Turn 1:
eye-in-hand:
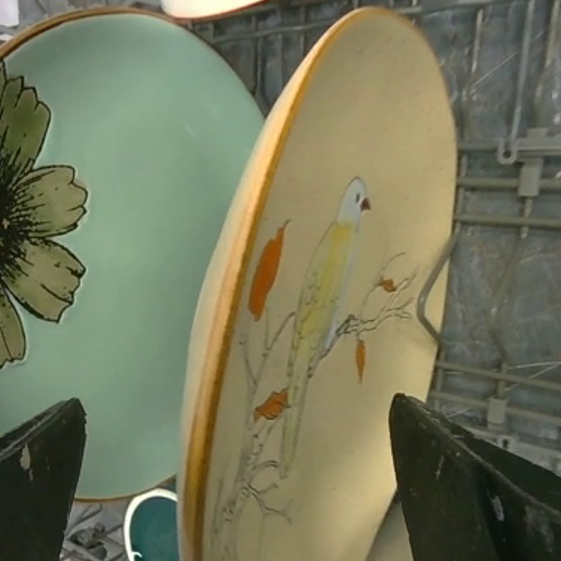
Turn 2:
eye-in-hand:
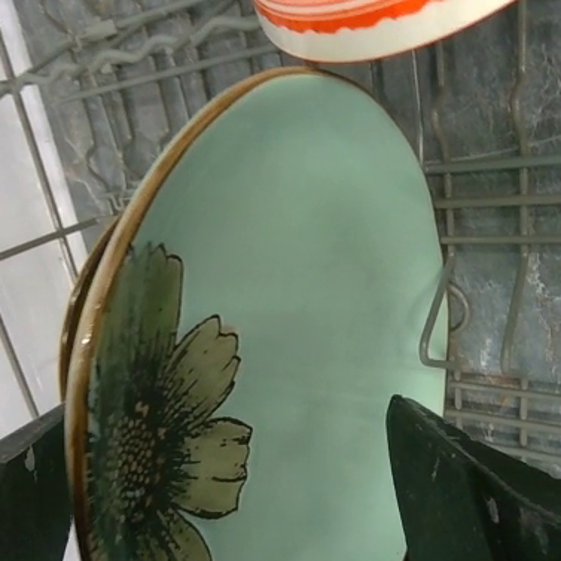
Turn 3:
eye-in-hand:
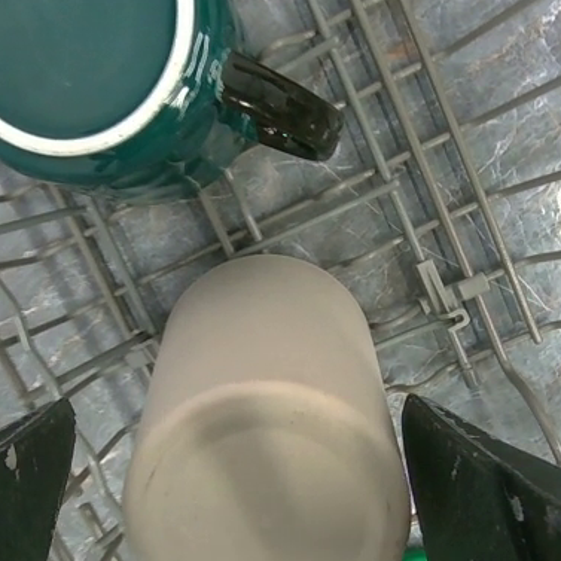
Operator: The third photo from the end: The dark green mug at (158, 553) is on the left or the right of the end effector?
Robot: Left, I think.
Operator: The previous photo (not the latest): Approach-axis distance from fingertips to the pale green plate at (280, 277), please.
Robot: Roughly 47 mm.
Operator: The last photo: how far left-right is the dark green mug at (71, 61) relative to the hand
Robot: Roughly 42 mm left for the dark green mug at (71, 61).
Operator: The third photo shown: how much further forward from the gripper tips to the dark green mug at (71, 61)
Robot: Estimated 68 mm.
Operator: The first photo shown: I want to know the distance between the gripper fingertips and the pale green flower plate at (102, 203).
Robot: Around 126 mm, I'd say.
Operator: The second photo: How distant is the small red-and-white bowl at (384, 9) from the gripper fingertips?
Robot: Approximately 102 mm.
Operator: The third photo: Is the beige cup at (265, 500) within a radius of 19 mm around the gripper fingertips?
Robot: Nope.
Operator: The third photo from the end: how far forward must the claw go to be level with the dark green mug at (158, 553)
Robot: 24 mm.
